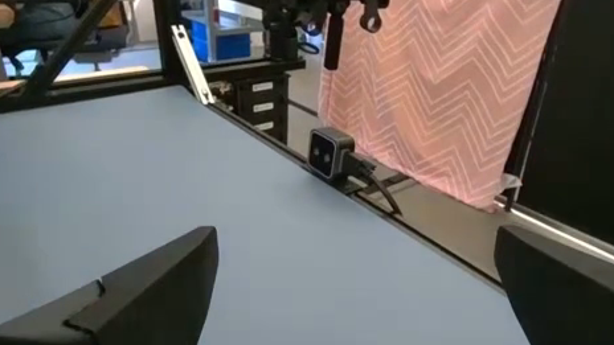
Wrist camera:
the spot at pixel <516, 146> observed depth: 1.81 metres
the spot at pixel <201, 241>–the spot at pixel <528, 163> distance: 2.00 metres
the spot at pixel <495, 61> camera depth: 1.72 metres
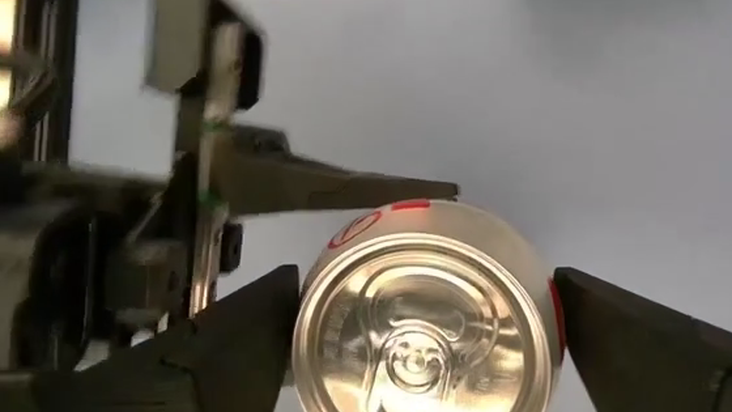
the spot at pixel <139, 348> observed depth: 0.07 metres
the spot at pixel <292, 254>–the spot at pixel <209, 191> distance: 0.19 metres
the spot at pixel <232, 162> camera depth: 0.15 metres
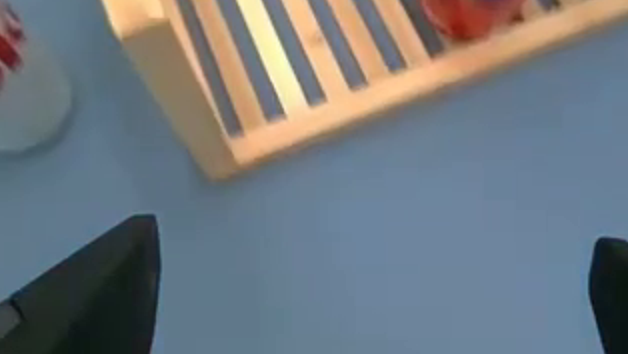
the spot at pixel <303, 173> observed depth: 0.37 metres
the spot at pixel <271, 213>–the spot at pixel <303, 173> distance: 0.03 metres
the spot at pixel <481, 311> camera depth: 0.34 metres
